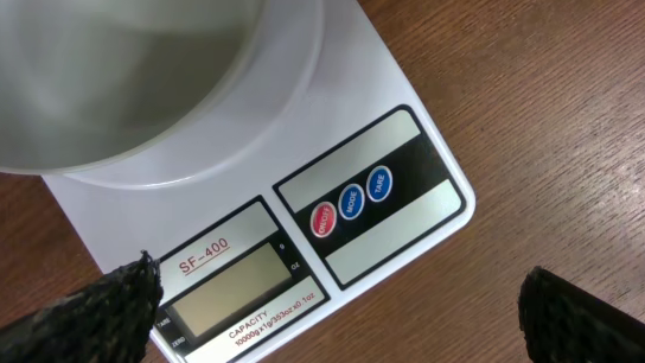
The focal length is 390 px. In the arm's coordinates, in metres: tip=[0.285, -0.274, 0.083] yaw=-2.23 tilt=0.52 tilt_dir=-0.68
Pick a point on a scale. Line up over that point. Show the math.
Scale: pixel (289, 198)
Spot straight below the gripper: (342, 238)
Offset right in the image ≈ -0.023 m
Offset up in the image ≈ 0.018 m
Image right, in the arm's axes = (cos(yaw), sin(yaw)) = (cos(-2.23), sin(-2.23)) = (-0.612, -0.790)
Image up, in the arm's axes = (-sin(yaw), cos(yaw)) = (0.790, -0.612)
Move = offset right × image right + offset up × image up = -0.023 × (-0.612, -0.790) + 0.018 × (0.790, -0.612) = (0.028, 0.007) m
Goal = tip + move = (0.285, -0.274) + (0.028, 0.007) = (0.313, -0.267) m
Length of the move = √(0.028² + 0.007²) = 0.029 m
Lined up before the move (within 0.02 m)? 0.029 ≥ 0.02, so no
